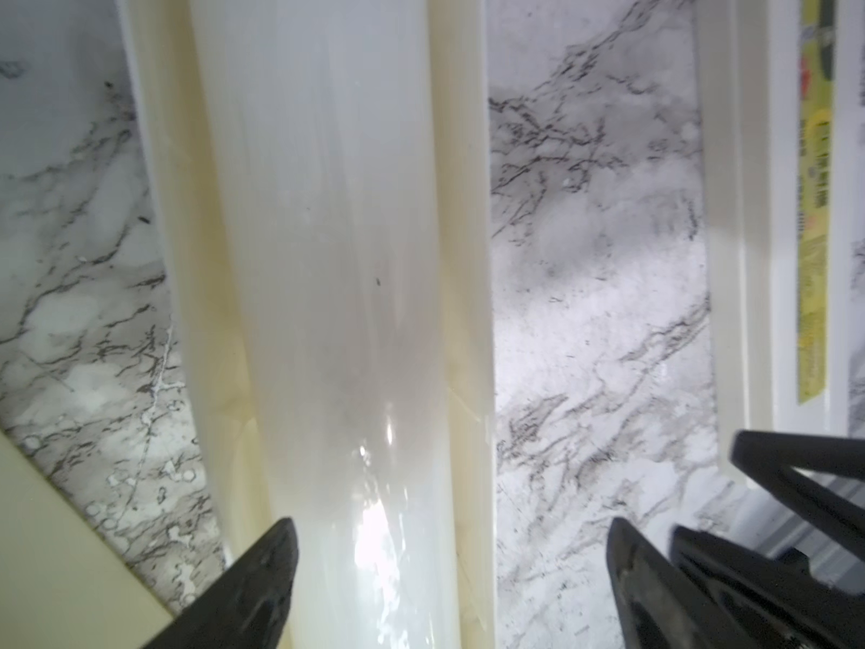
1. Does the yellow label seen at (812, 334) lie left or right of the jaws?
Right.
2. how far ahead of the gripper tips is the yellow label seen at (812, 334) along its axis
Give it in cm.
Approx. 13.0 cm.
